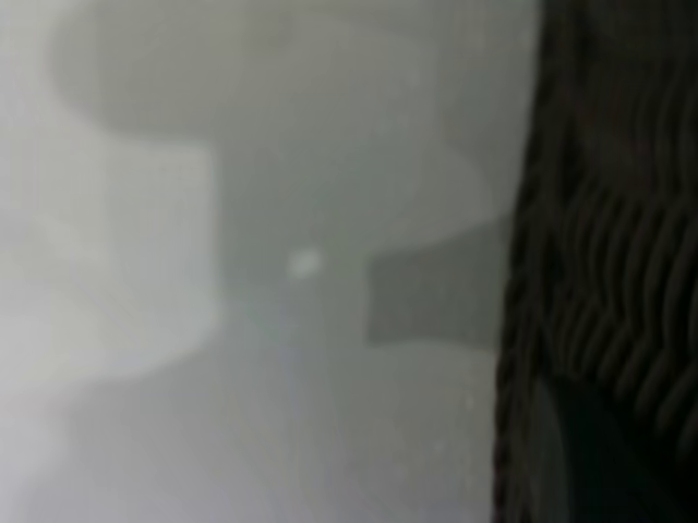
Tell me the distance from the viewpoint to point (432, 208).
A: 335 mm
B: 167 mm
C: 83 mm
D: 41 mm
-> B
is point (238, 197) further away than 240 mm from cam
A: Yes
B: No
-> B
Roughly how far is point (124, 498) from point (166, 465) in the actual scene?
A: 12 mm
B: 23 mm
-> A
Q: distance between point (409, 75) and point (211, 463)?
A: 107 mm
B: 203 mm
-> A
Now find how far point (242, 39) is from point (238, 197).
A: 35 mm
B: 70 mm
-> A
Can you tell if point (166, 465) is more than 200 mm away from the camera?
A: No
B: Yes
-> A
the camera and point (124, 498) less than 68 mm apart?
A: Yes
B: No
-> B
